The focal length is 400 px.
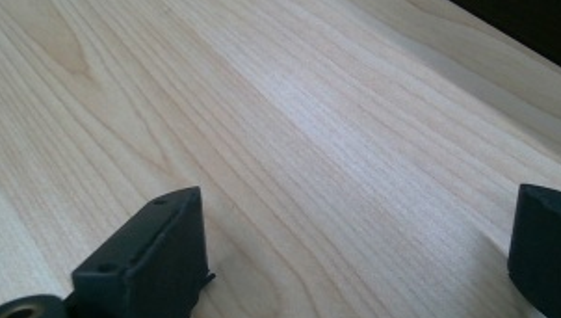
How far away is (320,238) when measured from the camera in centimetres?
10.5

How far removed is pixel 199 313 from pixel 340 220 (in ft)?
0.14

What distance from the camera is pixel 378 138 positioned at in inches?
4.71

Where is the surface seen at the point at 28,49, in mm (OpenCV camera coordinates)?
(-88, -38, 154)

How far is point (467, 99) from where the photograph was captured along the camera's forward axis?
12.4 centimetres

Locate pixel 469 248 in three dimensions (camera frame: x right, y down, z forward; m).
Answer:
(0.049, 0.023, 0.099)

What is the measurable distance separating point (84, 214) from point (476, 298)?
106 millimetres

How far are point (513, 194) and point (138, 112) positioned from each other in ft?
0.38

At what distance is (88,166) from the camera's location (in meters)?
0.12

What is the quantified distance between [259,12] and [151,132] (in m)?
0.06

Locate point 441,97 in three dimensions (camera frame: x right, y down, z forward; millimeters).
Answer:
(51, -20, 125)

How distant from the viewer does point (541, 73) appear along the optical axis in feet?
0.42

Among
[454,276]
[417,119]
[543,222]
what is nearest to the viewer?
[543,222]

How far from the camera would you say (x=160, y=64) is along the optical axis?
14.4 centimetres

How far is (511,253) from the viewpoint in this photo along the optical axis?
0.09 m

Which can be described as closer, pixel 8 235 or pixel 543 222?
pixel 543 222

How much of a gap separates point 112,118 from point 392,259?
0.314ft

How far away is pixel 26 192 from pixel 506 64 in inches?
6.05

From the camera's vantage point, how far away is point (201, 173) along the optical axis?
0.391 ft

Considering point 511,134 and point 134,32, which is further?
point 134,32

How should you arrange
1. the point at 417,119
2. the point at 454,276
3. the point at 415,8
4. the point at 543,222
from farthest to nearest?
the point at 415,8, the point at 417,119, the point at 454,276, the point at 543,222

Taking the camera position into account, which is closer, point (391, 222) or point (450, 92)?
point (391, 222)

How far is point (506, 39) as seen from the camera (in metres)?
0.14
